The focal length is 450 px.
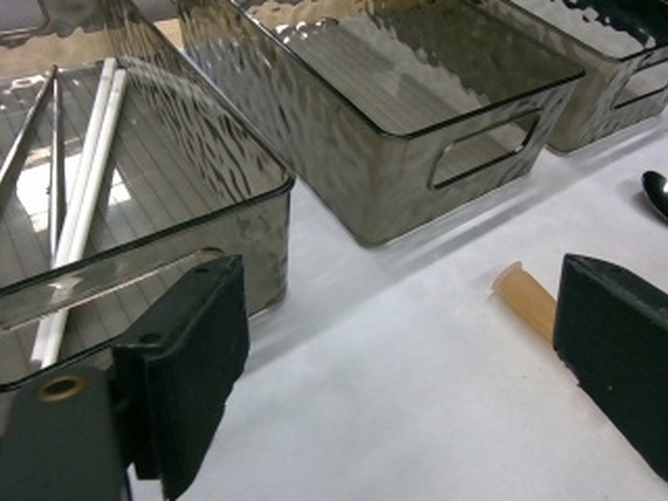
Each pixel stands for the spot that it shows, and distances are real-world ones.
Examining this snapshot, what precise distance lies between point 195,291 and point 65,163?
24.2cm

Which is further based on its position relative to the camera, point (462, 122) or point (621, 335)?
point (462, 122)

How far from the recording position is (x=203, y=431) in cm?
7.7

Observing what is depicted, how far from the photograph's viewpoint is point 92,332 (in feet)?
0.680

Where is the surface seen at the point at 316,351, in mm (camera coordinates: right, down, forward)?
(-8, 47, 211)

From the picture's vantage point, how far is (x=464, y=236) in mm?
266

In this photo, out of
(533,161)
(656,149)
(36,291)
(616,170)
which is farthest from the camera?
(656,149)

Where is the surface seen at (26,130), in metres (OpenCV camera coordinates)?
(-0.188, -0.074, 0.290)

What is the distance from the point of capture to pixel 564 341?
0.093 m

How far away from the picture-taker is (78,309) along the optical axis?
214 millimetres

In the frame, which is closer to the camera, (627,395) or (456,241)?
(627,395)

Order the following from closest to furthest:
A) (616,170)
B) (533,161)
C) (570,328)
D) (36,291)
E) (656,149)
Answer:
(570,328) < (36,291) < (533,161) < (616,170) < (656,149)

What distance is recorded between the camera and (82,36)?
13.04 inches

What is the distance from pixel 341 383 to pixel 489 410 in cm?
6.7

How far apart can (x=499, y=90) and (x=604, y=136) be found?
0.108 m

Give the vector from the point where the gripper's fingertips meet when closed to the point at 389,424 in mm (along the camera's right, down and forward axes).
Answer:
(6, 67, 78)

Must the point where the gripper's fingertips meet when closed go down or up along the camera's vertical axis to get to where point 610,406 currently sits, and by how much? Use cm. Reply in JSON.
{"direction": "down", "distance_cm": 2.1}

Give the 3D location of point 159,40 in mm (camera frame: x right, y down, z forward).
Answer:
(-89, -108, 239)

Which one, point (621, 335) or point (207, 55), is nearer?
point (621, 335)

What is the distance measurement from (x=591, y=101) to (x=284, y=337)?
0.256m

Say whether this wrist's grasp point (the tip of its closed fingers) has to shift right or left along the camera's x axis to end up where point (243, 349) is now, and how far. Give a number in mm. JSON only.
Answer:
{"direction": "left", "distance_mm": 37}

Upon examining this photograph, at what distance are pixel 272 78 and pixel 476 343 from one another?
0.185 m

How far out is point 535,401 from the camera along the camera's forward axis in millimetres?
201

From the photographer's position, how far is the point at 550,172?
1.029 feet

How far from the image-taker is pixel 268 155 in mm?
184

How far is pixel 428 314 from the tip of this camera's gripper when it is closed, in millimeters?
123

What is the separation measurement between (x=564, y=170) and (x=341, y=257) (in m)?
0.188
